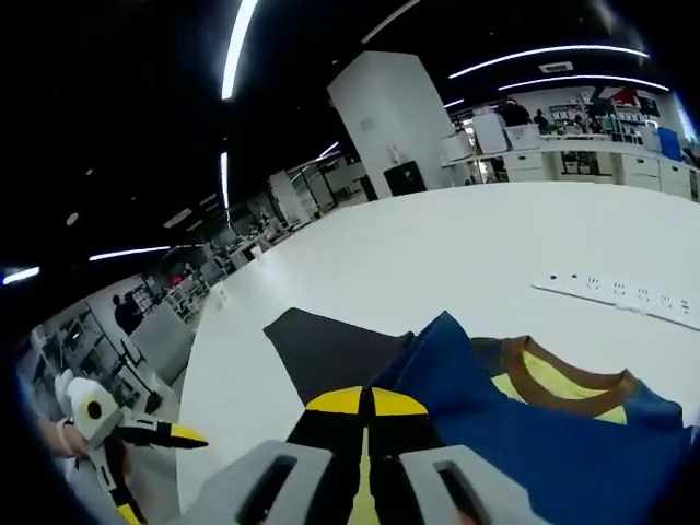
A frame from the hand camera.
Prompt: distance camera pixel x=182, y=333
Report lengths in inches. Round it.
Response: Around 51 in.

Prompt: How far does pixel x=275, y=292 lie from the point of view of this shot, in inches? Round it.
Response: 26 in or so.

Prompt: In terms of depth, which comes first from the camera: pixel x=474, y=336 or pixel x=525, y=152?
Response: Pixel x=474, y=336 is closest.

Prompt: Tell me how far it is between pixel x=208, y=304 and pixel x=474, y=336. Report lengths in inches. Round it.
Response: Roughly 46 in.

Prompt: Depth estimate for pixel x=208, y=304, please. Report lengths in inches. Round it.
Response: About 38 in.

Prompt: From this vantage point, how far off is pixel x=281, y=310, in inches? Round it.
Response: Maybe 20 in.

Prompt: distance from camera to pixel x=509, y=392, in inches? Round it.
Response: It's about 6 in away.

